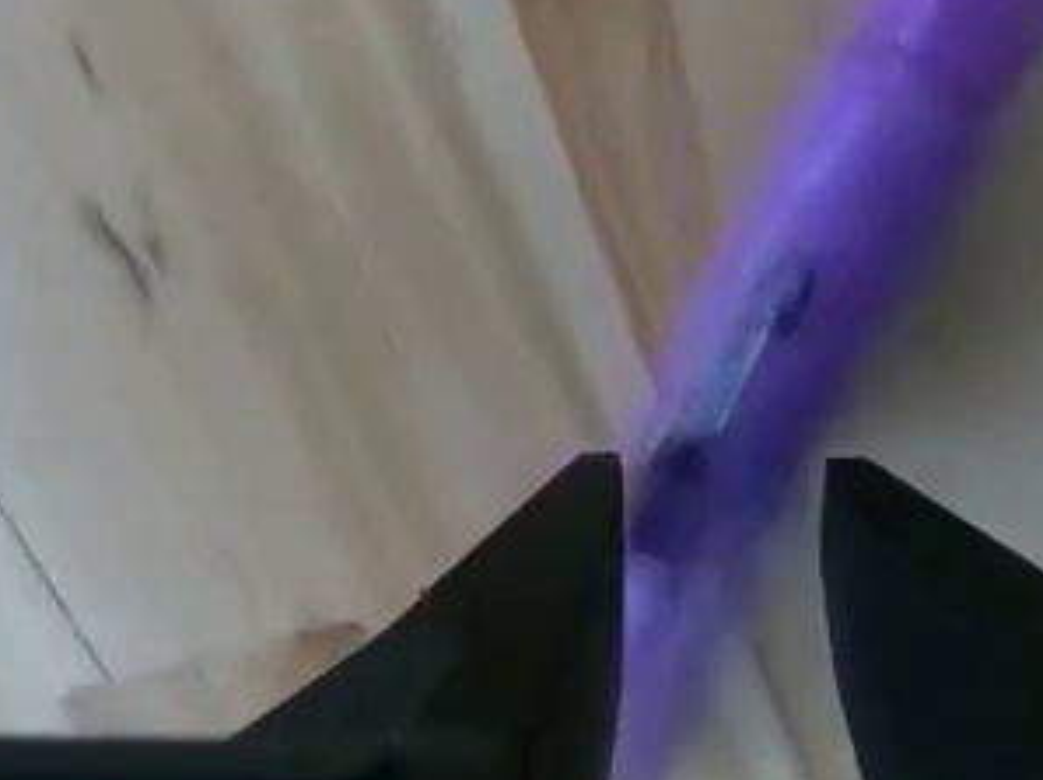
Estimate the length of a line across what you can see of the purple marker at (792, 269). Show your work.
Real size ≈ 1.8 cm
Opposite edges: (724, 233), (888, 321)
Size in pixels = √((888 − 724)² + (321 − 233)²) = 186 px
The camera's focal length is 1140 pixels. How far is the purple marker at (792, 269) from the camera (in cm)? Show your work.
Distance from the camera = focal length × real size / size in pixels = 1140 × 1.8 / 186 = 11.0 cm
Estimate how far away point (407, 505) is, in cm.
13.0
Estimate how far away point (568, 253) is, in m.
0.12
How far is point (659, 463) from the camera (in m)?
0.11
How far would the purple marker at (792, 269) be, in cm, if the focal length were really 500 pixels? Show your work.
Distance from the camera = focal length × real size / size in pixels = 500 × 1.8 / 186 = 4.8 cm
